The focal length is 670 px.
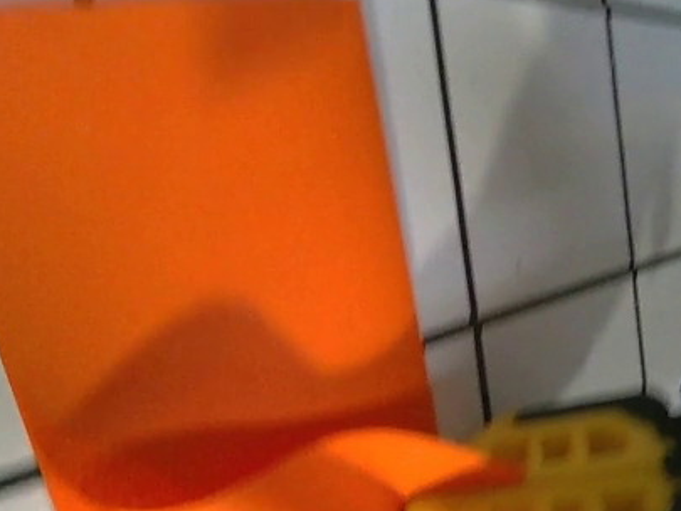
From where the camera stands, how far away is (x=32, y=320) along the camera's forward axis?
11.7 centimetres

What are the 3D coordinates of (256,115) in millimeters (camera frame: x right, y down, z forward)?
(-19, -31, 150)

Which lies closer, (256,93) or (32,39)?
(32,39)

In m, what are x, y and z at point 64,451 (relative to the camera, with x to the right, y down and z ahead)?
(-0.050, 0.036, 0.118)

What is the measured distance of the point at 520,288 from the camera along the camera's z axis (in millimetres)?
211

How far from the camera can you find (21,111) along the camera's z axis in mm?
119

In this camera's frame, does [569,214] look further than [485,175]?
Yes

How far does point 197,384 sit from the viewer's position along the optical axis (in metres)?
0.137

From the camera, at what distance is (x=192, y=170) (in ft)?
0.456

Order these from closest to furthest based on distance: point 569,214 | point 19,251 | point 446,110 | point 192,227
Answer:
point 19,251 < point 192,227 < point 446,110 < point 569,214

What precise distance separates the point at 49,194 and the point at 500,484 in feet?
0.393

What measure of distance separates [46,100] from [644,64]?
0.781ft

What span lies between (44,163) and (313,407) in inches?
3.09

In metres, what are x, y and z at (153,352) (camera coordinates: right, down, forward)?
(-0.037, 0.019, 0.131)

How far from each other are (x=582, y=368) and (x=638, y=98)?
4.45 inches

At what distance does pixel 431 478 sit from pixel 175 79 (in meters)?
0.108

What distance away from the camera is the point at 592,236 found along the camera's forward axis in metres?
0.241

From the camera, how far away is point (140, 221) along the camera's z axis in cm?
13.1

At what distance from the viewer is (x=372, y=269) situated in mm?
170

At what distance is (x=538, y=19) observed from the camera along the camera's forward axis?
226 millimetres

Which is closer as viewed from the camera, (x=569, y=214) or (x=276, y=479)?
(x=276, y=479)

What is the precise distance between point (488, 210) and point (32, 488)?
0.473 feet

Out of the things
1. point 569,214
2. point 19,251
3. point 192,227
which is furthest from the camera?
point 569,214
